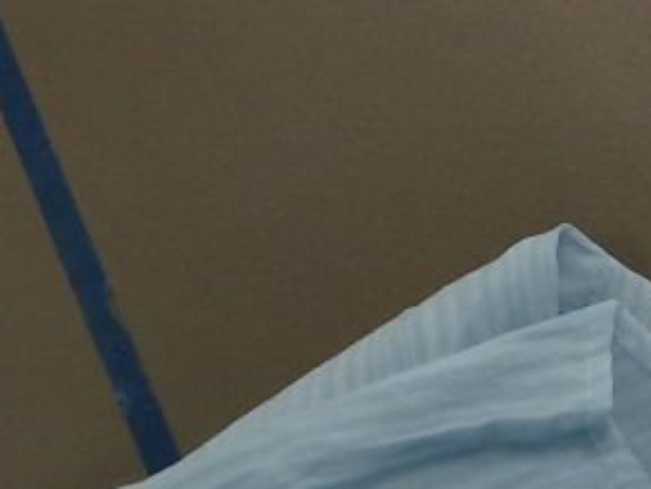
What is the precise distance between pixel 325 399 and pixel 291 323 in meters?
0.021

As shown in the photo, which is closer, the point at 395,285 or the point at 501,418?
the point at 501,418

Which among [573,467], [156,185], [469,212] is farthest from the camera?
[156,185]

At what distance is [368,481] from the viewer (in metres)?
0.236

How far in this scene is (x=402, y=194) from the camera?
0.832 ft

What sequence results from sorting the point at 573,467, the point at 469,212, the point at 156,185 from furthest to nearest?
the point at 156,185
the point at 469,212
the point at 573,467

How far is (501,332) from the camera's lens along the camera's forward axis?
0.772ft

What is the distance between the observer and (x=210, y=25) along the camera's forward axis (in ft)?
0.892

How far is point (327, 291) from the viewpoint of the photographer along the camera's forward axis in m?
0.254

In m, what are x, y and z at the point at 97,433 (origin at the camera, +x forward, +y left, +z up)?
(0.262, 0.057, -0.047)

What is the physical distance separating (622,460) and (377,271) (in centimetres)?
7.0

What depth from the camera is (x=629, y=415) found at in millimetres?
225

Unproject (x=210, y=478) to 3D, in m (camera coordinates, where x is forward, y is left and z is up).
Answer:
(0.242, 0.027, -0.054)

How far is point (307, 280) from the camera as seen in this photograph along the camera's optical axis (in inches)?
10.07

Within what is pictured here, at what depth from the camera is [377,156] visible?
10.10 inches

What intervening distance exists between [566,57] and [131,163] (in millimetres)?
113

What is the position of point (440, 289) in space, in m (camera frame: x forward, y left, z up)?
(0.248, -0.027, -0.011)

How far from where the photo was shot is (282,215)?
0.260 metres

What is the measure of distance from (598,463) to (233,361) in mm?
89

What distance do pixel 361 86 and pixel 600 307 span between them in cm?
8.0

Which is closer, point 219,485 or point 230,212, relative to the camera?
point 219,485

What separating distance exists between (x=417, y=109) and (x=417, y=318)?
5.2 centimetres
